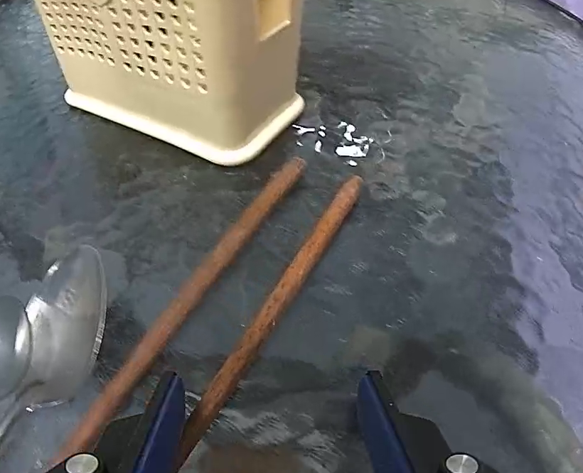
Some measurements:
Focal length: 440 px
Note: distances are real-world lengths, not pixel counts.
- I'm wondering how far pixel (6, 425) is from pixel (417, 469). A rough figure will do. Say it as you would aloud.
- Thirteen centimetres.
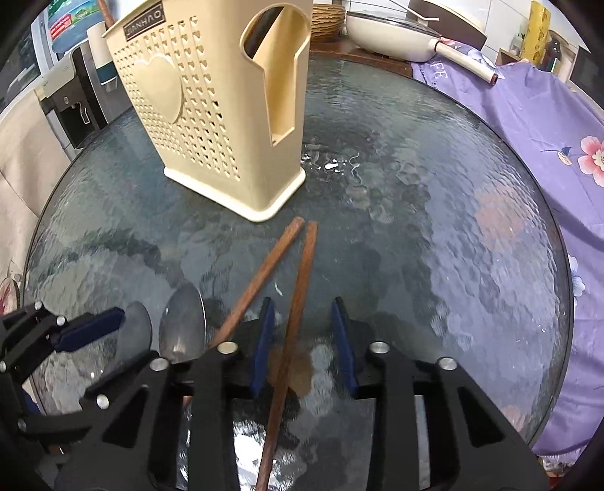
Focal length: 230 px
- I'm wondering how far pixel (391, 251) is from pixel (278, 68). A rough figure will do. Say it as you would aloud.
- Thirteen centimetres.
